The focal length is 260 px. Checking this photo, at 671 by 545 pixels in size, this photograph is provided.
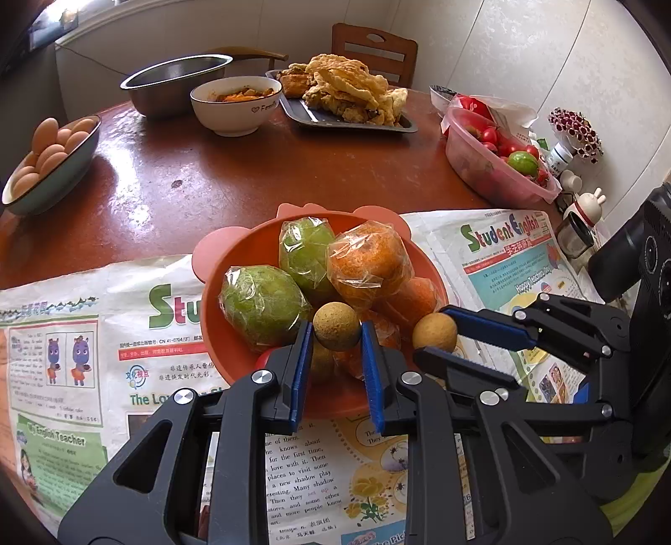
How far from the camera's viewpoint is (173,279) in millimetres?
152

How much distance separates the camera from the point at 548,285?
0.241 m

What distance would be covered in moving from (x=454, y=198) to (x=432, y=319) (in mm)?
215

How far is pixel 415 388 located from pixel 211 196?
0.217m

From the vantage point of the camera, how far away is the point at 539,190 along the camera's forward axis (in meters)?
0.231

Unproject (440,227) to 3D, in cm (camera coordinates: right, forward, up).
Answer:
(10.3, 23.6, 4.0)

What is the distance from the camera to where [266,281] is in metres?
0.130

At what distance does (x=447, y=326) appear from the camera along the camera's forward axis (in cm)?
12.1

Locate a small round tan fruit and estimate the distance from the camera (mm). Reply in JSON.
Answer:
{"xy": [336, 326], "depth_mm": 113}

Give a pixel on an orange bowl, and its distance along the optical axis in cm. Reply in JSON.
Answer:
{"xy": [235, 335], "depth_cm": 13.3}

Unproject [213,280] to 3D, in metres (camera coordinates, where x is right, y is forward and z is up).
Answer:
(-0.069, 0.136, -0.007)

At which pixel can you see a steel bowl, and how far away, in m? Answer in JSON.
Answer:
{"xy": [176, 84], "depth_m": 0.222}

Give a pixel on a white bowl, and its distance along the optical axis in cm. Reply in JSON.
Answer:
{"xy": [235, 105], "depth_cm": 21.2}

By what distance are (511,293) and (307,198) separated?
222 mm

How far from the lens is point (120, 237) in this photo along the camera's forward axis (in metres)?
0.163

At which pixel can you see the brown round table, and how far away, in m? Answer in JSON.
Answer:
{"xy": [188, 176], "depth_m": 0.216}

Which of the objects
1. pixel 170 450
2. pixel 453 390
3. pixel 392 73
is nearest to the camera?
pixel 170 450

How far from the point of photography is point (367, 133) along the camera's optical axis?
327mm

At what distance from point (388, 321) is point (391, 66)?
1.147 m

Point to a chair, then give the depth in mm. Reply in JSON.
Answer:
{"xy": [377, 50], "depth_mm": 800}

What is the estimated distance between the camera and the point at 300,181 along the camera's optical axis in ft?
0.785

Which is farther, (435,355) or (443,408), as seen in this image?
(435,355)

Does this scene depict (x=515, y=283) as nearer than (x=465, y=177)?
Yes
